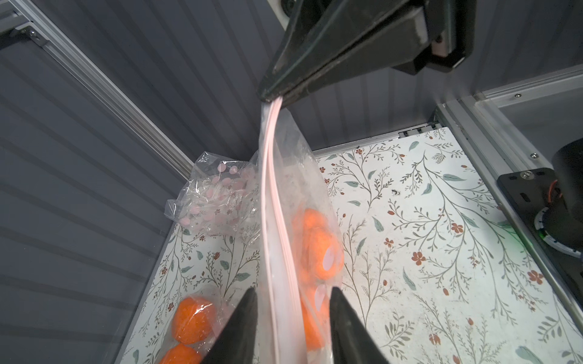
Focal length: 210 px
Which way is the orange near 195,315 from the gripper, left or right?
left
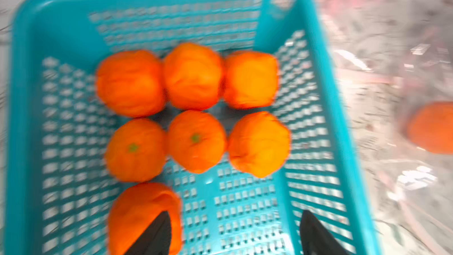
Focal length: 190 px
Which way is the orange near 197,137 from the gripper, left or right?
left
